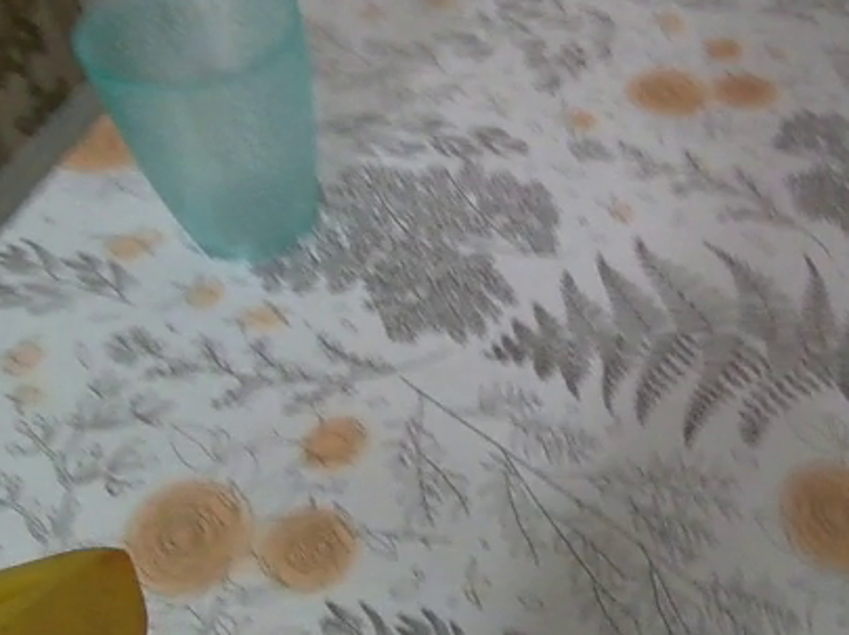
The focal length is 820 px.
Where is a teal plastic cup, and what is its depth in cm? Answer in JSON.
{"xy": [193, 53], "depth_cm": 32.9}
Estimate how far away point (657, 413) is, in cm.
30.1
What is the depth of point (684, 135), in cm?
41.0
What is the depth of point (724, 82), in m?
0.441
